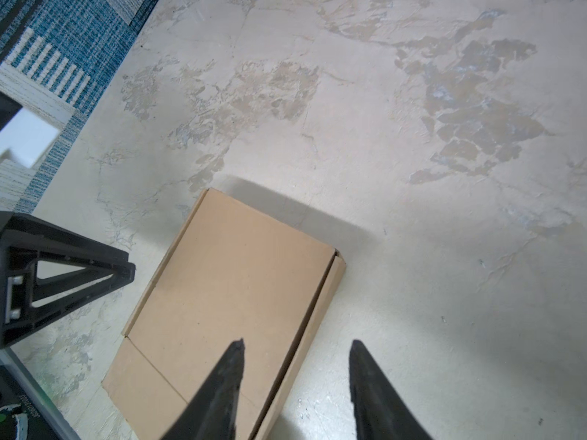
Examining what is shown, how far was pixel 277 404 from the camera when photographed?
18.9cm

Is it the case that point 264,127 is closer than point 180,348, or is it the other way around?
point 180,348

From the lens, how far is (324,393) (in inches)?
8.34

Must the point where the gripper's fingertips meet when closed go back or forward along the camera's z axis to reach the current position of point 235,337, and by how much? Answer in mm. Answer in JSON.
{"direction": "forward", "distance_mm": 104}

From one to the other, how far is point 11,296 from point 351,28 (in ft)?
1.33

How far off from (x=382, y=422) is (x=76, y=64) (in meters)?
0.71

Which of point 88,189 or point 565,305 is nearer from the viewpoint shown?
point 565,305

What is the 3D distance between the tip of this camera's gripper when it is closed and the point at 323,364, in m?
0.14

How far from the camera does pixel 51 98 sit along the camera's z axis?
47.6 centimetres

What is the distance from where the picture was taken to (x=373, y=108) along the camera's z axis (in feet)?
0.90

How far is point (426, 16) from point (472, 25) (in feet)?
0.17

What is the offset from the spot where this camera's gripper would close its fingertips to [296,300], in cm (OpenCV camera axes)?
(0.3, 0.8, 9.6)

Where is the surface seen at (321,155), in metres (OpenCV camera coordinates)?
(0.032, -0.068, 0.279)

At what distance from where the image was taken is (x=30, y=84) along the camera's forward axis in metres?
0.45

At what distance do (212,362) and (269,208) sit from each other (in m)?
0.15

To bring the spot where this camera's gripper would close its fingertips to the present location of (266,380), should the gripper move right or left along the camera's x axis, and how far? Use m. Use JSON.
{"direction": "left", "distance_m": 0.019}

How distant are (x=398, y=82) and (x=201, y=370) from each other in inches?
12.90

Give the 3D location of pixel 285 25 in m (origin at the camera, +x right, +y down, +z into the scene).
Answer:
(-0.011, -0.267, 0.360)

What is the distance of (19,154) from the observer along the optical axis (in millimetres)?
153

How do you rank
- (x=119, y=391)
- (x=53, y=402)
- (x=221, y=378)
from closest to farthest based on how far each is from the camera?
(x=221, y=378) → (x=119, y=391) → (x=53, y=402)

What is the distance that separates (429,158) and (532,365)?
0.555 feet

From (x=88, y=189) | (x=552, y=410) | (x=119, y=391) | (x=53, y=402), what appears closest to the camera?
(x=552, y=410)

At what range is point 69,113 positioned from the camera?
0.51 meters

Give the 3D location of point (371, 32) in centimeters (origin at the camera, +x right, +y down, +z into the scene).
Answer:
(9.8, -22.0, 30.5)

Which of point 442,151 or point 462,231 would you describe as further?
point 442,151

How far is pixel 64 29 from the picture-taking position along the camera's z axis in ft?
1.52

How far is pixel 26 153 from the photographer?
0.508ft
